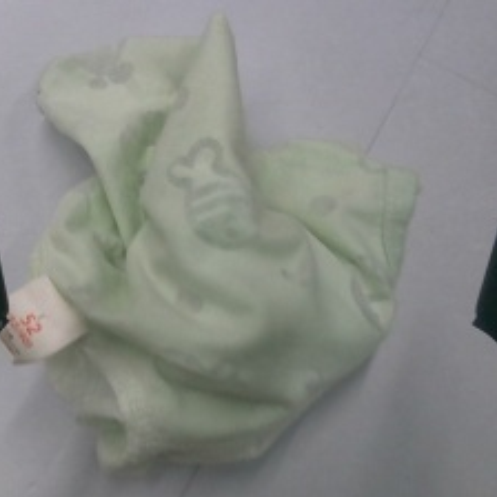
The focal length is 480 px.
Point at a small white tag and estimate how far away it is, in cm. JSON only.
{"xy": [47, 325], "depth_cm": 13.1}
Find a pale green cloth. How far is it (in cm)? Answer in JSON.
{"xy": [220, 249], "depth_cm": 12.9}
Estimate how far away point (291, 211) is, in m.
0.16
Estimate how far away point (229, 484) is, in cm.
15.6
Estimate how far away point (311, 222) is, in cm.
15.5
